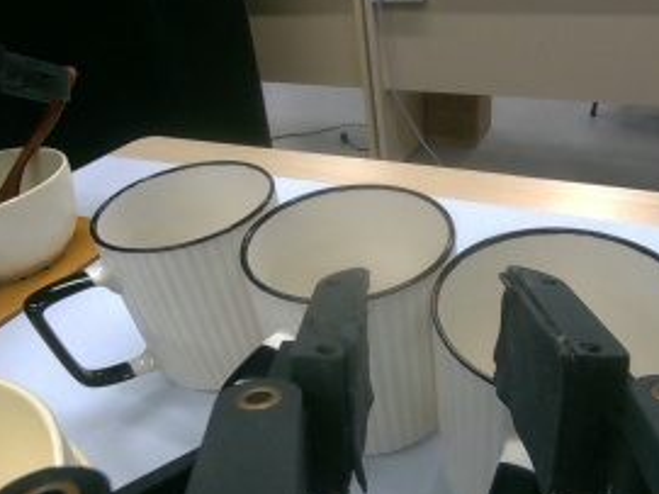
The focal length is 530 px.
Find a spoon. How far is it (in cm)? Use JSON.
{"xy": [42, 132], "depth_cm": 41.8}
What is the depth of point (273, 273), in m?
0.233
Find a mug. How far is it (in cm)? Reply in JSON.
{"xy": [171, 222], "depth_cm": 29.0}
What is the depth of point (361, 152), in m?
2.173
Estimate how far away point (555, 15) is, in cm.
141.4
